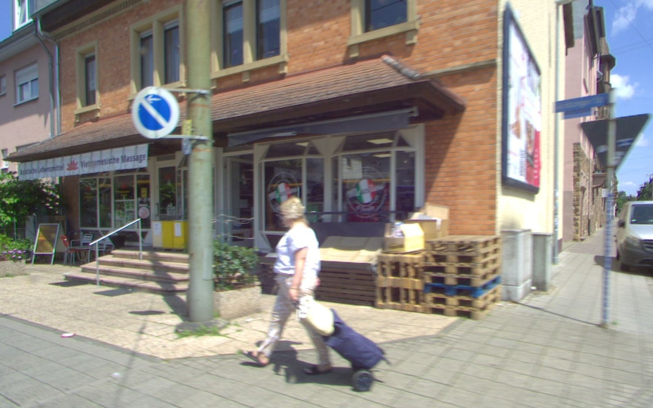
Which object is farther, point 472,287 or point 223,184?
point 223,184

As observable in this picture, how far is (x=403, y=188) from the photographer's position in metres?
10.2

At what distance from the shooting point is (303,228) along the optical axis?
4014 mm

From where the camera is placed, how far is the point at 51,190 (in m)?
15.3

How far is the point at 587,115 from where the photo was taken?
546 centimetres

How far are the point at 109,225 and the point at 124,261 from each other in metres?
4.29

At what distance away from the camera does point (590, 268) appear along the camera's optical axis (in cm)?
1113

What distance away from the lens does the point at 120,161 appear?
1029 centimetres

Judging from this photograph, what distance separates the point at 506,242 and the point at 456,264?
145 cm

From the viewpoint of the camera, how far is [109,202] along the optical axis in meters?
13.6

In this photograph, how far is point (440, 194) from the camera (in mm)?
7230

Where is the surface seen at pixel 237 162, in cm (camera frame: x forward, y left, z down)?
(1081, 217, -97)

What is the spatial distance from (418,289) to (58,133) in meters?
14.4

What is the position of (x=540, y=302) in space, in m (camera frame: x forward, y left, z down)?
(6.64, -3.49, 1.54)

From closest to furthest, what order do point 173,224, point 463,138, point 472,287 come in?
point 472,287 → point 463,138 → point 173,224

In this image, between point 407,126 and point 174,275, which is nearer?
point 407,126

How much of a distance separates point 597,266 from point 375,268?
29.4ft

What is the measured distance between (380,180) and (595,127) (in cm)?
443

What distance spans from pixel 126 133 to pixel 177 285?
4005mm

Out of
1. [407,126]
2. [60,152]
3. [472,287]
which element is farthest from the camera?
[60,152]

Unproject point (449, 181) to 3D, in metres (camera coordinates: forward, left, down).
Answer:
(7.15, -2.09, -0.36)

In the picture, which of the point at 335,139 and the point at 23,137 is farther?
the point at 23,137

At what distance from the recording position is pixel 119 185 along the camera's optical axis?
13.3 metres
